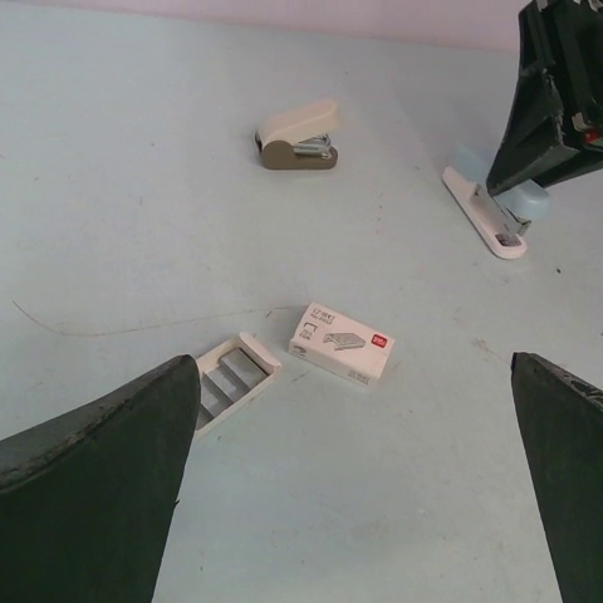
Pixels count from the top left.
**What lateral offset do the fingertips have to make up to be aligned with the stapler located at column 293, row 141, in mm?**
left by 49 mm

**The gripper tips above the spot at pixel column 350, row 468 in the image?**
yes

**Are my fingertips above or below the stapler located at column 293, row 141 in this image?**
below

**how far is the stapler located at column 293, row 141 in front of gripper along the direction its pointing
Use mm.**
276 mm

